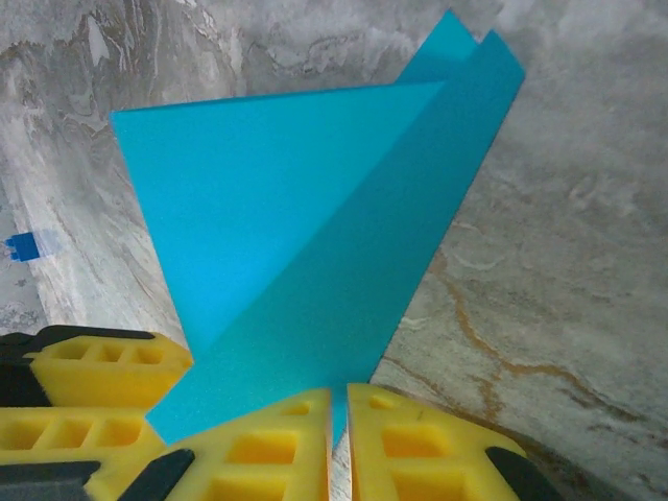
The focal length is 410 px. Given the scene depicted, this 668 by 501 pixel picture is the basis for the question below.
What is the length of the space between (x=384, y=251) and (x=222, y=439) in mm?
43

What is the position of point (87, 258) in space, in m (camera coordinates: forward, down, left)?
(0.293, 0.005, 0.180)

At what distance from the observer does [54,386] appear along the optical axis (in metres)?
0.131

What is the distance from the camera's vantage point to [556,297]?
60 mm

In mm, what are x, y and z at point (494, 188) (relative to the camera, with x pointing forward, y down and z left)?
(63, -10, -25)

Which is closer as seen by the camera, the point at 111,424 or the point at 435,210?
the point at 435,210

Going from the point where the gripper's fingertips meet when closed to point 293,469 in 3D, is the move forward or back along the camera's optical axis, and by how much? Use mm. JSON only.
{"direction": "back", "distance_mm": 34}

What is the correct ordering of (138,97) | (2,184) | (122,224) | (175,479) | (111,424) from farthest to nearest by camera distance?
(2,184), (122,224), (138,97), (111,424), (175,479)

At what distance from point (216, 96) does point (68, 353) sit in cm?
10.2

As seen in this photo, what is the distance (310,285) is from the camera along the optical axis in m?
0.086

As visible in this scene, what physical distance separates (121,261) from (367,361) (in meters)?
0.187

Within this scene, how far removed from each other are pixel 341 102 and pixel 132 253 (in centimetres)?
17.6

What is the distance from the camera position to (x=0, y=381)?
127 mm

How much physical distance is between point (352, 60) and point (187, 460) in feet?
0.242

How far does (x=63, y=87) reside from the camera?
21.9 centimetres

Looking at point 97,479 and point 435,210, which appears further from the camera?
point 97,479

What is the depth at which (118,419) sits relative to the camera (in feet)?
0.377

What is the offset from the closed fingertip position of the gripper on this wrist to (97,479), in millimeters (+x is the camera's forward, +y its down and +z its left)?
(4, 20, 59)

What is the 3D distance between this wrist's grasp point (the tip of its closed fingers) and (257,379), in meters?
0.020

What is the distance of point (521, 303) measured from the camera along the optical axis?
65 millimetres

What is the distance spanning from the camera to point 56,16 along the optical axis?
19.4 cm

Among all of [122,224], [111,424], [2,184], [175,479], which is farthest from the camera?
[2,184]

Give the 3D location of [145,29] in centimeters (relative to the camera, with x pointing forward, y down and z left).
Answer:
(13.2, -7.2, 6.2)

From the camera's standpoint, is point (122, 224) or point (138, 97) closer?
point (138, 97)

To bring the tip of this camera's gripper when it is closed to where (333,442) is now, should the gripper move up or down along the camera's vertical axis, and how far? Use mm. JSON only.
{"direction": "down", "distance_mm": 18}

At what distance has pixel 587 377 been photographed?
60 millimetres

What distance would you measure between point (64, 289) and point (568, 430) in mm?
469
